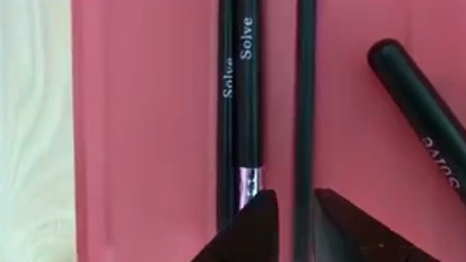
**Question:** Compute the distance along the gripper's forward axis from the finger tips to the thicker brush seen at (456,169). Reply in plain English.
**Answer:** Along where the gripper points, the separation between its tips and the thicker brush seen at (456,169) is 1.2 cm.

**Question:** The thicker brush seen at (456,169) sits on which side of the fingers, left or right? Reply in plain English.
**Answer:** Relative to my fingers, the thicker brush seen at (456,169) is on my right.

**Question:** To aim straight at the thicker brush seen at (456,169), how far up or down in the gripper's frame should the gripper travel? Reply in plain English.
**Answer:** In the eye-in-hand camera, the up/down gap between the gripper's aim and the thicker brush seen at (456,169) is 0.5 cm up.

